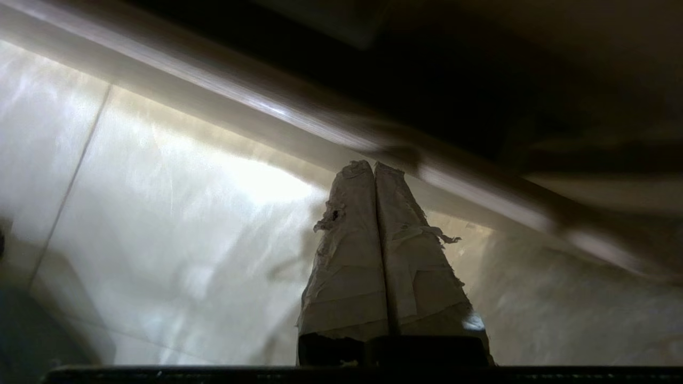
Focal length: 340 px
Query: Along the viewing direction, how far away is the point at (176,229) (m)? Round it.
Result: 0.54 metres
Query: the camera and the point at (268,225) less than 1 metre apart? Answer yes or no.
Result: yes
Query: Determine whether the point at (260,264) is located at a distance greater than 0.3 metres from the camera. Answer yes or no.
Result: yes
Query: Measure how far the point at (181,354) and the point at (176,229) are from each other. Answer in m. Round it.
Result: 0.22 metres
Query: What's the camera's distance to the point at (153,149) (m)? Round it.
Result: 0.52 metres
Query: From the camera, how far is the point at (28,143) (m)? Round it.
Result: 0.50 metres
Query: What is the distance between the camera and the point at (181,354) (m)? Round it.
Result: 0.57 metres
